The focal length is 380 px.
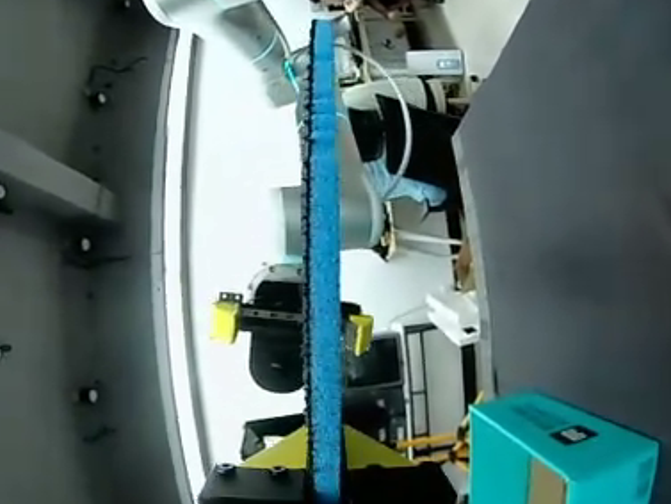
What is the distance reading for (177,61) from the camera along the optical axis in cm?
322.2

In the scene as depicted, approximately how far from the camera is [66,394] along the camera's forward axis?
2.253 m

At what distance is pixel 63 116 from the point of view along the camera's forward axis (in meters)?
2.486

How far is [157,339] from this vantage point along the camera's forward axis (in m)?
2.771

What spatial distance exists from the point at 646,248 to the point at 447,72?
9.241 ft

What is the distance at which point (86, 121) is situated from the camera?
286.1 cm

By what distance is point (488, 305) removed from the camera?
0.865m

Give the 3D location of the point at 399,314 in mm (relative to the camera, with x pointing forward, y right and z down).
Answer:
(3071, 534, 514)

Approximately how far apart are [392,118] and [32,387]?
285.5cm

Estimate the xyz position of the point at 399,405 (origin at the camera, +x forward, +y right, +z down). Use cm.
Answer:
(256.8, 47.6, 111.3)

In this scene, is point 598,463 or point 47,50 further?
point 47,50

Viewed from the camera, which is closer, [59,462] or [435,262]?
[59,462]

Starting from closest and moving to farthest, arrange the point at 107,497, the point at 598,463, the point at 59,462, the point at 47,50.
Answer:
the point at 598,463 → the point at 59,462 → the point at 47,50 → the point at 107,497

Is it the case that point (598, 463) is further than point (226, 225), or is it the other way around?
point (226, 225)

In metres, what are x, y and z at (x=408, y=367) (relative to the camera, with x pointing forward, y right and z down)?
(2.527, 0.518, 0.808)

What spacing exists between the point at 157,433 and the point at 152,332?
90.9 centimetres

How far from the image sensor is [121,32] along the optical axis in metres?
3.297

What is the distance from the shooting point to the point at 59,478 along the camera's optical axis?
1855 millimetres

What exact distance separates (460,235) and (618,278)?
2.783m

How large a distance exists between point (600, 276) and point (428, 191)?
1641 mm

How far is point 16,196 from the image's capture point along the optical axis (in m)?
1.826

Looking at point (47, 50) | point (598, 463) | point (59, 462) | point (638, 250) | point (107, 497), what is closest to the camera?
point (598, 463)

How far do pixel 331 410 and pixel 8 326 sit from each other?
2.782 meters
